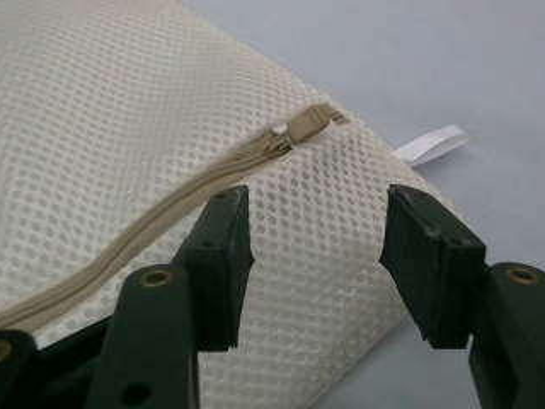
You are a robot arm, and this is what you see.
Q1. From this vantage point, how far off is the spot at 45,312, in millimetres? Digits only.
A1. 112

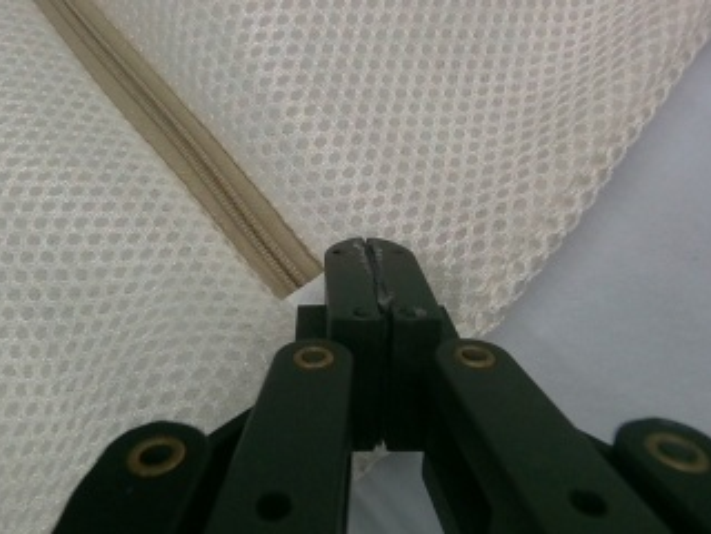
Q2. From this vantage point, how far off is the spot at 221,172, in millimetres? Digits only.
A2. 114

